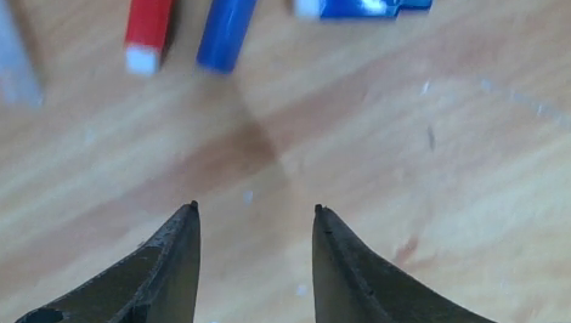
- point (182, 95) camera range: 16.7 cm
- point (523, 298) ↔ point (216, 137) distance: 12.7 cm
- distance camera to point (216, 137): 17.2 cm
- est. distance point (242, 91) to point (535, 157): 10.2 cm
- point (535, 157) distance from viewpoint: 18.2 cm
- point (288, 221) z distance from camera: 18.2 cm
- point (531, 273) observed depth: 19.5 cm
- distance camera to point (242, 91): 16.8 cm
